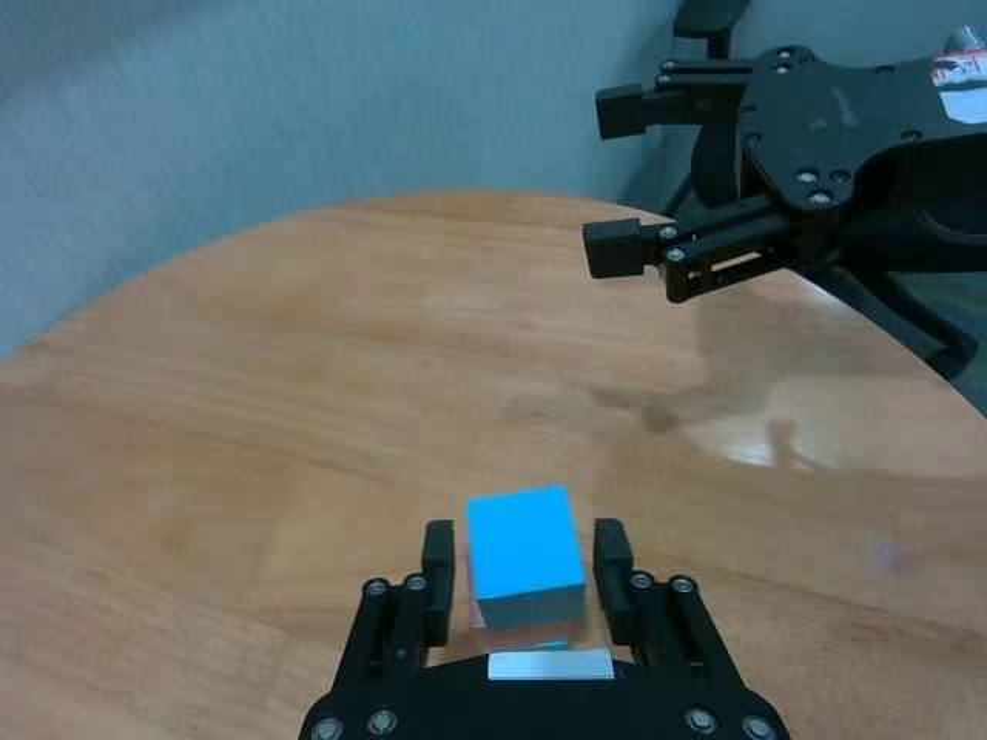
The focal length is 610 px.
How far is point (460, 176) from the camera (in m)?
0.720
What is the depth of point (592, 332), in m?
0.332
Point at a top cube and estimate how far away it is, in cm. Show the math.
Location: (526, 540)
Edge pixels: (520, 492), (531, 624)
Apparent size = sqrt((531 - 520)^2 + (624 - 492)^2) = 132 px
Physical size ≈ 3.9 cm
Depth = focal length * physical size / apparent size = 610 * 3.9 / 132 = 18.0 cm
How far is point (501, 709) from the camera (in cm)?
9.7
